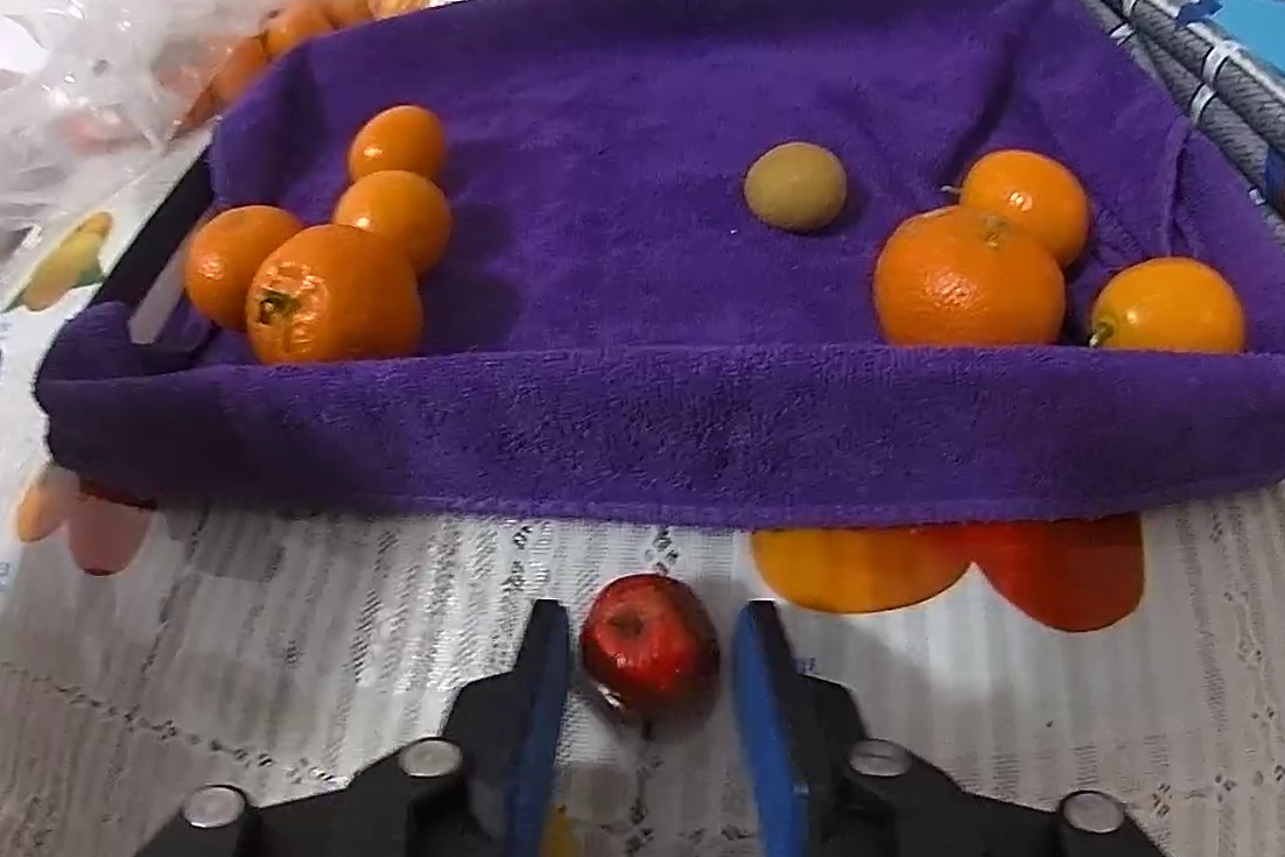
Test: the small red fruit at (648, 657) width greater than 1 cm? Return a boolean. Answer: true
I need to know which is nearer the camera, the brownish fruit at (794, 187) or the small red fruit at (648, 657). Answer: small red fruit
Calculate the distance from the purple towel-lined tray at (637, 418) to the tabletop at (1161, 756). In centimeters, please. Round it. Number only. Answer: 12
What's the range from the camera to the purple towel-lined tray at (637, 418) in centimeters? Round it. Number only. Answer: 12
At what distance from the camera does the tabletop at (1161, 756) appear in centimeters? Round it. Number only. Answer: 10
